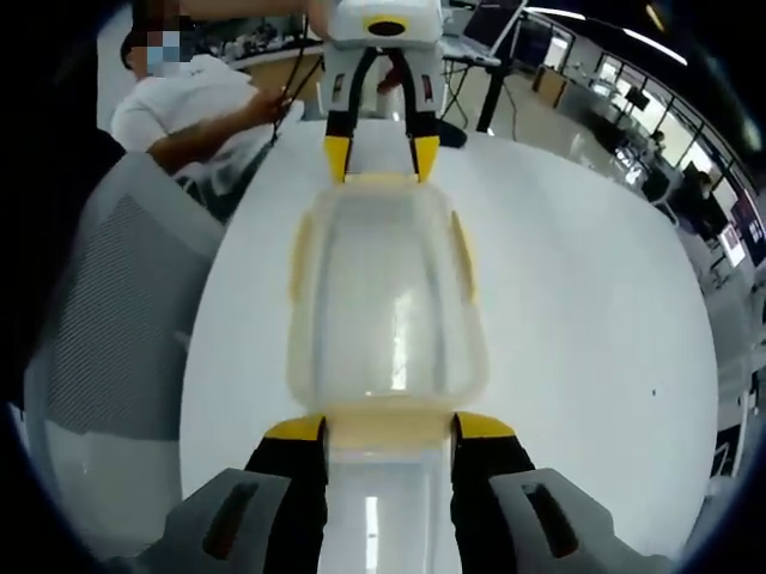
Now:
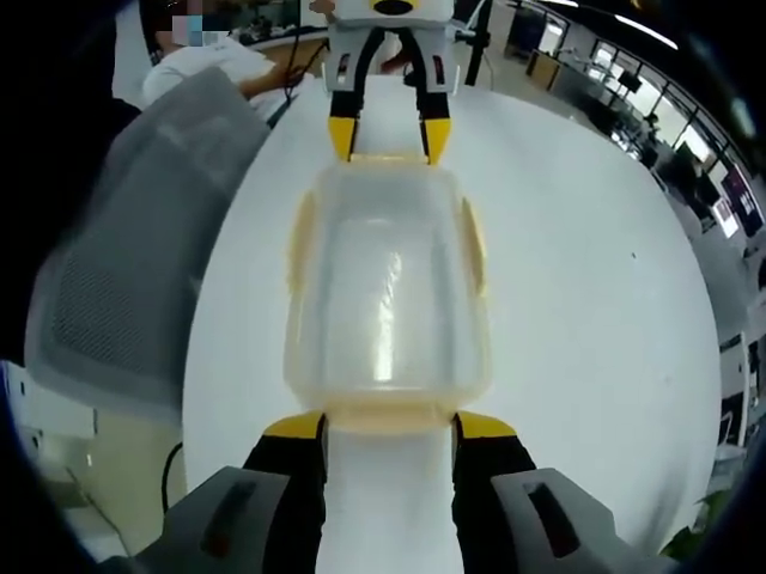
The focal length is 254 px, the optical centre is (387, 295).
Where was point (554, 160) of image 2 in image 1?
[592, 268]
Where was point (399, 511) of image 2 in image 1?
out of view
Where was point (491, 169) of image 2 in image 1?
[518, 319]
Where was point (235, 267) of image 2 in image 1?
[207, 467]
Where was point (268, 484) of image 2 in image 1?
on the gripper
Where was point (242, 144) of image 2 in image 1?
[186, 266]
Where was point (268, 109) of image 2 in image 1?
[249, 151]
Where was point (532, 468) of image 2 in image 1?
on the gripper
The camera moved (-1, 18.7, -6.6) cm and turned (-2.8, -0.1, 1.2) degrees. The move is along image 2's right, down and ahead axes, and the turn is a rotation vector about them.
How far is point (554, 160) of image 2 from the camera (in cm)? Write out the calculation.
Same point in image 1: (592, 268)
Lens distortion: too large to triangulate
Depth ≈ 33.9 cm
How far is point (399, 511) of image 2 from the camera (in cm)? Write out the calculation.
Same point in image 1: out of view, so can't triangulate
Depth ≈ 14.9 cm
